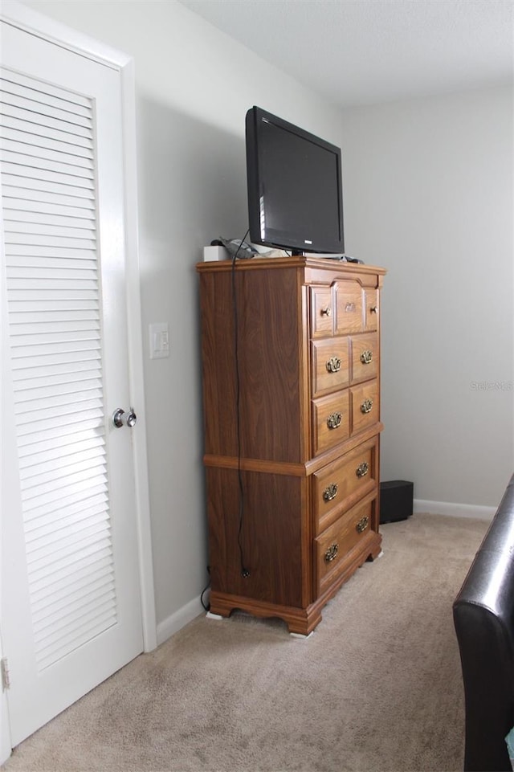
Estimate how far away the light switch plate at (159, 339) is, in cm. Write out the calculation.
Opposite edges: (158, 323), (160, 359)
Physical size ≈ 14.1 cm
Apparent size = √((160 - 158)² + (359 - 323)²) = 36 px
Focal length ≈ 650 px
Depth = focal length × physical size / apparent size = 650 × 14.1 / 36 = 254.6 cm
